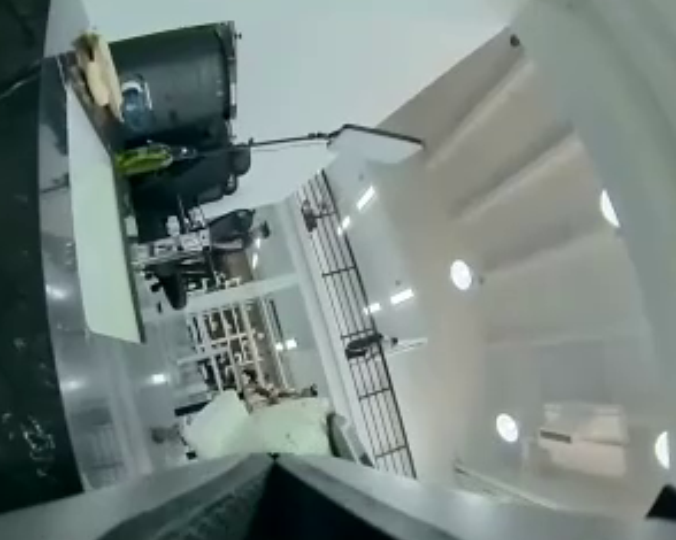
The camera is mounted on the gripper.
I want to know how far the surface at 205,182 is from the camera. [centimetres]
216.0 centimetres, roughly.
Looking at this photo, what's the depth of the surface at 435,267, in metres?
Depth: 6.884 metres.
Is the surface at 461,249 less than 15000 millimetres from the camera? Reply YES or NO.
YES
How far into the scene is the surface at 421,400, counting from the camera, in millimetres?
It's 6757 millimetres away.
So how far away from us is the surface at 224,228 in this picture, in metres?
2.605 metres.
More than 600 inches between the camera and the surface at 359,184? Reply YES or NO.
NO
